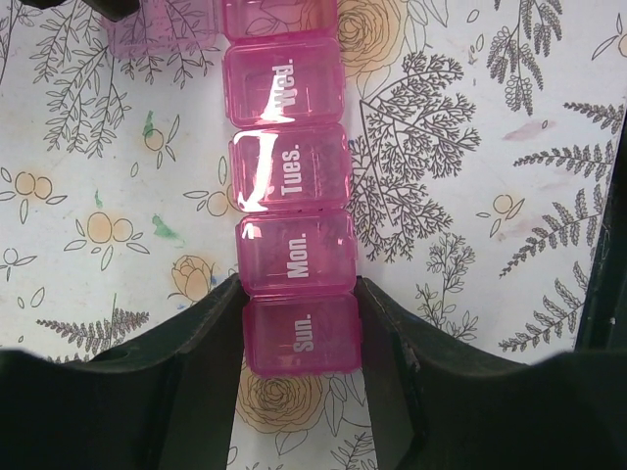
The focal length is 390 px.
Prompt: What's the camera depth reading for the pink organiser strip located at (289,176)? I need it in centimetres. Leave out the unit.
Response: 12.7

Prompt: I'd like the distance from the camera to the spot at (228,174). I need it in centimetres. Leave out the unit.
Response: 15.3

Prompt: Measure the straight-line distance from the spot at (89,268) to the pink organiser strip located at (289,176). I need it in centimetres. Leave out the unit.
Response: 9.6

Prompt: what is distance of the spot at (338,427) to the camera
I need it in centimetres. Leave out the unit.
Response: 15.7

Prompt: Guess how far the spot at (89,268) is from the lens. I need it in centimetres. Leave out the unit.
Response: 15.9

